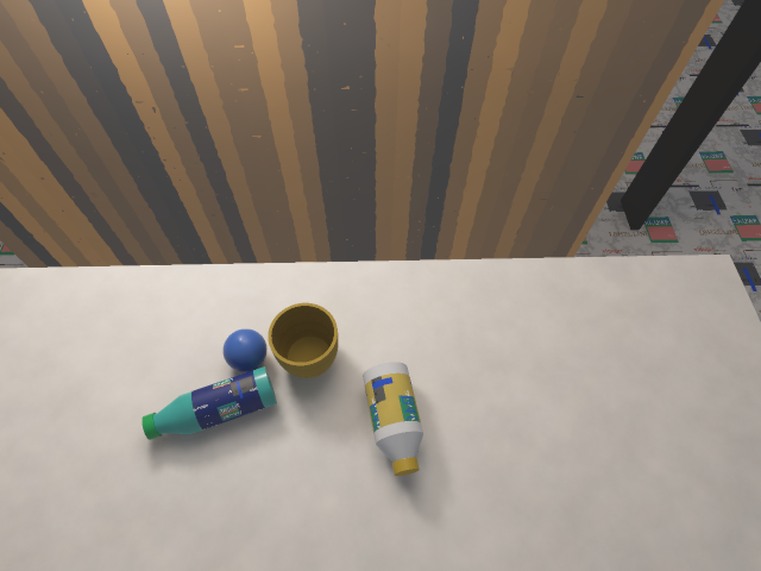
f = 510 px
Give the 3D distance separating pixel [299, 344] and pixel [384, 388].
15 centimetres
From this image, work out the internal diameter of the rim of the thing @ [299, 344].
8 centimetres
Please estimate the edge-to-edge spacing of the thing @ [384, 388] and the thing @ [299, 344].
4 centimetres
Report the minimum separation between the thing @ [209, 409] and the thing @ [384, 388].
11 centimetres
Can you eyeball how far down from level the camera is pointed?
59 degrees
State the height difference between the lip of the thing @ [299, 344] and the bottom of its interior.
7 centimetres
